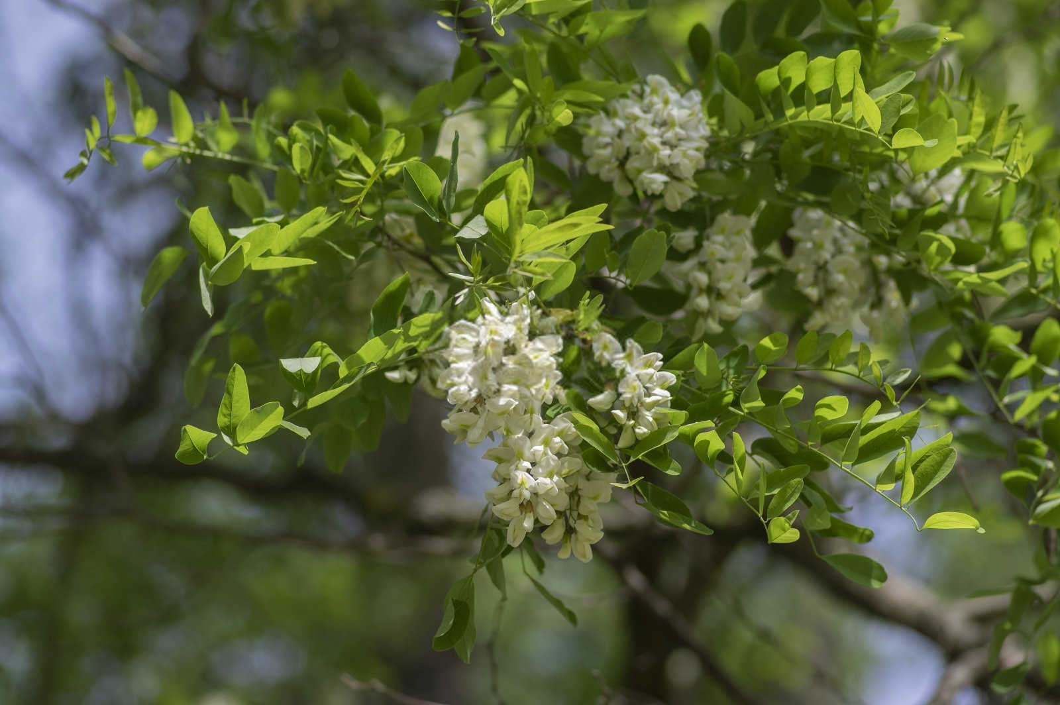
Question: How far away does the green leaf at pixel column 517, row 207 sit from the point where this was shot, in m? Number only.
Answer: 0.547

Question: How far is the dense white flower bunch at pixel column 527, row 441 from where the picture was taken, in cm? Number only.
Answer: 56.3

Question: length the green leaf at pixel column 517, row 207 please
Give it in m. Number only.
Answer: 0.043

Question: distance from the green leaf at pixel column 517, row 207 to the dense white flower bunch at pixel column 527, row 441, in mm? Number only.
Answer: 107

